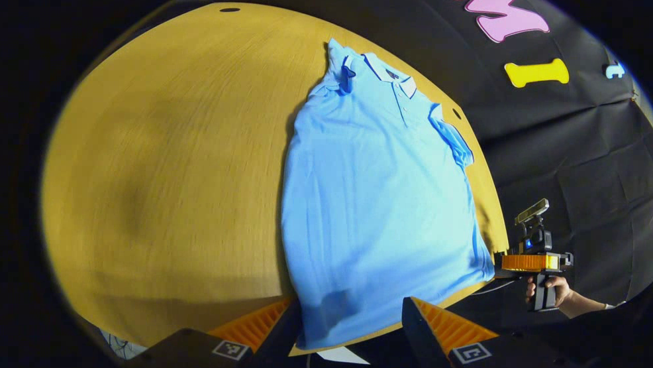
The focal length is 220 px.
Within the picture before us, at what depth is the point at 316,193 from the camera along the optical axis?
0.18 metres

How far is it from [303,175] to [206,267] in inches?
4.35

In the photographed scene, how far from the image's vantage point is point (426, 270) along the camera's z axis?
0.701 ft

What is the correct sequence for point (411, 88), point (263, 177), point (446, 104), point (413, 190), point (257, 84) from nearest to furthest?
point (263, 177) < point (257, 84) < point (413, 190) < point (411, 88) < point (446, 104)

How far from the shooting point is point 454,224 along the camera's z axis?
0.958 feet

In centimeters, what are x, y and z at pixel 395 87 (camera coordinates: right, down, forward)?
(13.4, -23.5, 38.6)

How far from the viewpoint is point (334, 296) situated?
0.14 m

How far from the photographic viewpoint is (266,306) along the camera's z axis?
11.3 centimetres

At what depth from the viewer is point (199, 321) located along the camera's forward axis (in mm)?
90

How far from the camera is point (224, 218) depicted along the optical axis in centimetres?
13.3

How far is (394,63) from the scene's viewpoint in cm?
48.0

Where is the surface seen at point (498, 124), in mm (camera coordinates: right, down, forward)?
(799, -365, 736)

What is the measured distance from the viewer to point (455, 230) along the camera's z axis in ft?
0.94

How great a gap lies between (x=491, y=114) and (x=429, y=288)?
93.9 cm

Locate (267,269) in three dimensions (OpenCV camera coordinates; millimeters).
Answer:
(-43, 66, 134)

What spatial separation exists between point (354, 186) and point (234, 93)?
0.16m

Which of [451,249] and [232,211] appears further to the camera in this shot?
[451,249]

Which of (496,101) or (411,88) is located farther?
(496,101)

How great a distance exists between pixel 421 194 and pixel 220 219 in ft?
0.80

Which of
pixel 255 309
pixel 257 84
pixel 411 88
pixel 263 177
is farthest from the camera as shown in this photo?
pixel 411 88

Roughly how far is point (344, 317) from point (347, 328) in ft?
0.04

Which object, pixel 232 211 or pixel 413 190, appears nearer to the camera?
pixel 232 211

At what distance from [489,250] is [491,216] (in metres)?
0.13
